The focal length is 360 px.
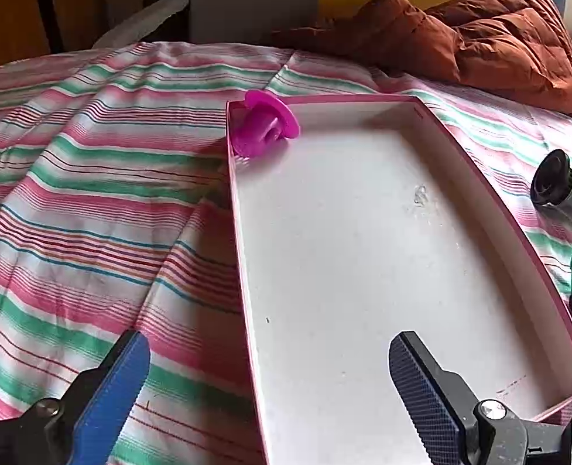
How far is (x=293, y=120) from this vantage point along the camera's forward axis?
27.4 centimetres

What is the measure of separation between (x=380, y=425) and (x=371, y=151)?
22.4 centimetres

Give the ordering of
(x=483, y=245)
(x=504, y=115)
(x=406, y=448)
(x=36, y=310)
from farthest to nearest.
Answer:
(x=504, y=115), (x=483, y=245), (x=36, y=310), (x=406, y=448)

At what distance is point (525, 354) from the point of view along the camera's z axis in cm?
18.1

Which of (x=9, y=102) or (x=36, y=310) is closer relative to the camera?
(x=36, y=310)

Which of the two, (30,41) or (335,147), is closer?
(335,147)

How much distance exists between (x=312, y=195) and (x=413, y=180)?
0.286ft

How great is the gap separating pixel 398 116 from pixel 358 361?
24.7 cm

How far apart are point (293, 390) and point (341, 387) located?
25mm

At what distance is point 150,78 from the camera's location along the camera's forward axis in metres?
0.403

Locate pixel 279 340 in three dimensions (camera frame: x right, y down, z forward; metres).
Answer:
(-0.003, 0.059, 0.191)

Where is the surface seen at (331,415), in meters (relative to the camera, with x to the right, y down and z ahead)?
(0.024, 0.092, 0.164)

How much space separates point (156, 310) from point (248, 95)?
0.612ft

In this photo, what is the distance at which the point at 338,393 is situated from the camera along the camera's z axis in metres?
0.172

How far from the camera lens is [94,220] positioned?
0.829 ft

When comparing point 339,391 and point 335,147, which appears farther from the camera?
point 335,147

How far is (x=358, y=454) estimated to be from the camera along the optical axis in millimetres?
150

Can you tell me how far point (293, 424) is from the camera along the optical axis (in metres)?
0.161

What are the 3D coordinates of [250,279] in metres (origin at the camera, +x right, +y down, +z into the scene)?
(-0.022, 0.028, 0.216)

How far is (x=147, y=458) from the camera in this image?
144 millimetres

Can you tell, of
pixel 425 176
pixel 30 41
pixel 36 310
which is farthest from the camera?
pixel 30 41

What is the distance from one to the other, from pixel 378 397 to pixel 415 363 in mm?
91

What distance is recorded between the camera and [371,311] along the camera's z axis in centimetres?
20.4
